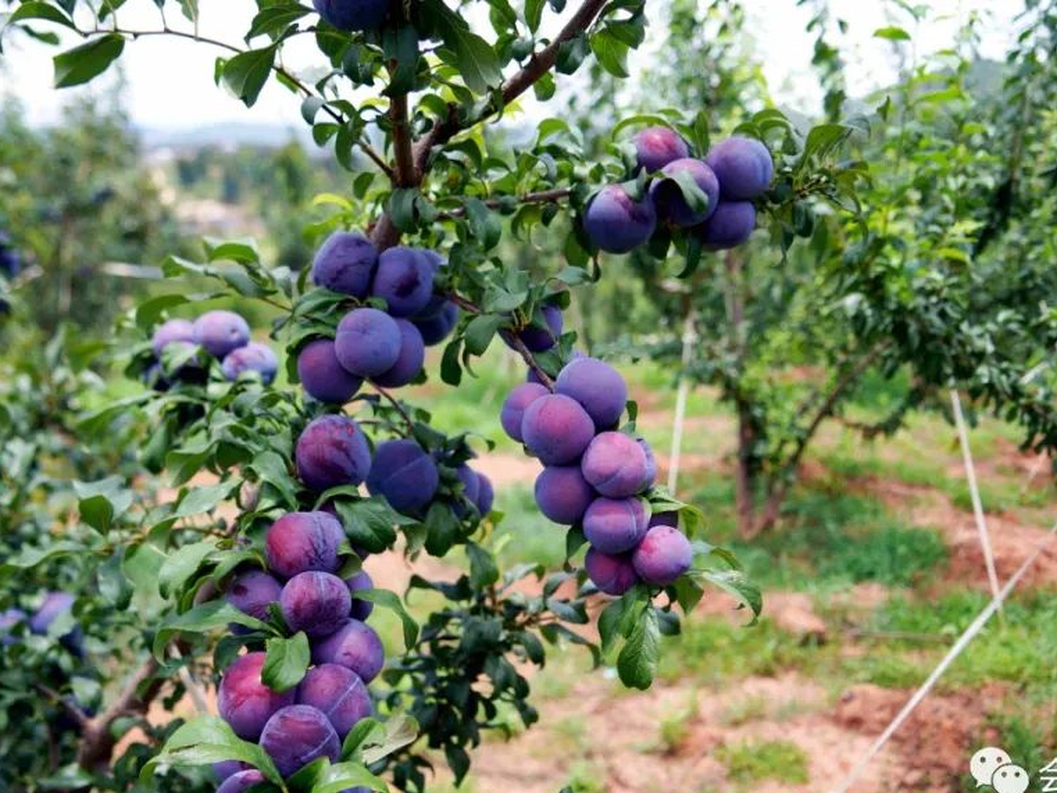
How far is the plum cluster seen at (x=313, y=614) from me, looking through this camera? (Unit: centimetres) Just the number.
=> 72.4
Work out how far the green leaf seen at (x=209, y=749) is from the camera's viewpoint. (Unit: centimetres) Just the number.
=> 66.8
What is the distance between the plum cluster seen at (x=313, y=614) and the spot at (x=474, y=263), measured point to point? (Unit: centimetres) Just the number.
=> 32.6
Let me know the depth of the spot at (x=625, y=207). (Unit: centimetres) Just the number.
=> 83.4
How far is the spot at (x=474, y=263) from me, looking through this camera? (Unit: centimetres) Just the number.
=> 90.1
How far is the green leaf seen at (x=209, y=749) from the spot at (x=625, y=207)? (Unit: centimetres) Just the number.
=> 47.8
